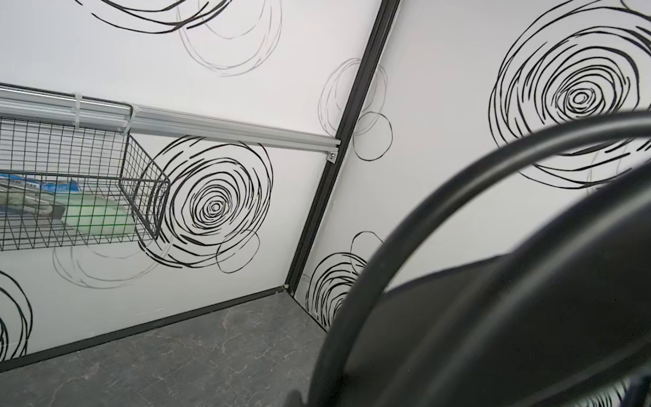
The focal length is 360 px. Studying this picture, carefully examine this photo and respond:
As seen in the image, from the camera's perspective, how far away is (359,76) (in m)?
0.891

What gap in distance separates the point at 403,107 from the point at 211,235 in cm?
52.3

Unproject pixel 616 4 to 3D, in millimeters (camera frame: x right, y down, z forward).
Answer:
(472, -301, 586)

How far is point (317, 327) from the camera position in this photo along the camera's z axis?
93.5 cm

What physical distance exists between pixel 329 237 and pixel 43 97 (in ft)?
2.290

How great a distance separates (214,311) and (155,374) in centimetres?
20.9

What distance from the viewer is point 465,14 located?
29.42 inches

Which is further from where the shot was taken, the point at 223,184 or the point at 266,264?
the point at 266,264

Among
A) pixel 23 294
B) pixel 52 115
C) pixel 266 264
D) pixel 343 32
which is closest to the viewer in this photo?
pixel 52 115

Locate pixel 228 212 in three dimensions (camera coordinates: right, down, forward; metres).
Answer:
(-0.222, 0.020, 0.815)

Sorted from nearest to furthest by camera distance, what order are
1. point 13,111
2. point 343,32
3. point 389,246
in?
1. point 389,246
2. point 13,111
3. point 343,32

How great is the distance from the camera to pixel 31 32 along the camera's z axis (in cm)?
44.7

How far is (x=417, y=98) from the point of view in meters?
0.819

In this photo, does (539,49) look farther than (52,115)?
Yes

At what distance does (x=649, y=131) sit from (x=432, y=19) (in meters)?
0.827

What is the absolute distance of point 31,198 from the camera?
371 millimetres

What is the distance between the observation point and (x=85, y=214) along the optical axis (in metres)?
0.414

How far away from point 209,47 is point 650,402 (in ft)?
2.166

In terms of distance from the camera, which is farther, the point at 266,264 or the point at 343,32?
the point at 266,264

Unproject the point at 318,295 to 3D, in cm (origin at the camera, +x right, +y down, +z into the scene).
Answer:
(-2.1, 24.8, 103.3)

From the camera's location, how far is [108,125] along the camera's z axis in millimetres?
524

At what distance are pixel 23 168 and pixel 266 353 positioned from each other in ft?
1.813

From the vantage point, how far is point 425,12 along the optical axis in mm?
805
